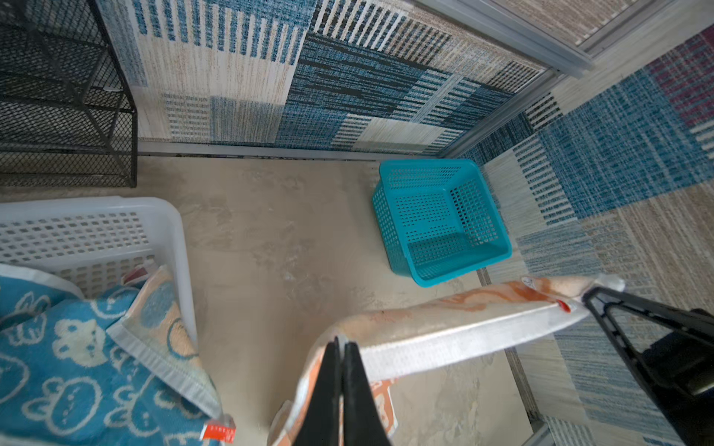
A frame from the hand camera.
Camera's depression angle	55 deg
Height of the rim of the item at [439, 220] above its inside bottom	101 mm
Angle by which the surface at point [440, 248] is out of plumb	87 deg
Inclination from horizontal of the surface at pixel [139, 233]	76 deg
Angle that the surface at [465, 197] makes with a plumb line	7 deg
